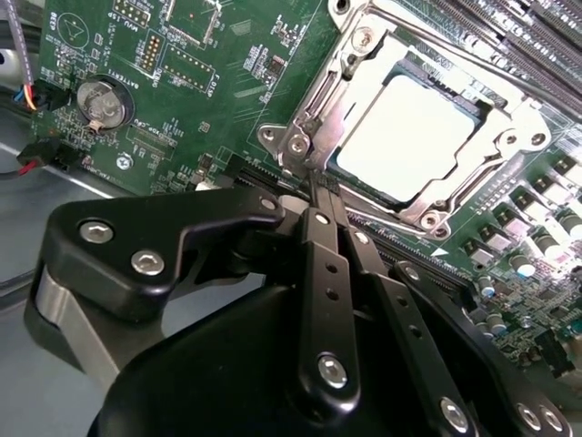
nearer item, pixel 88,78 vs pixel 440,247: Pixel 88,78.
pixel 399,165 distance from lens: 5.8 in.
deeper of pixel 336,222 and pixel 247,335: Pixel 336,222.
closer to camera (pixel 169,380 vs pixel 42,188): Pixel 169,380.
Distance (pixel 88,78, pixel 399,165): 5.1 in.
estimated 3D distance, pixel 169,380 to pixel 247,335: 0.7 in.
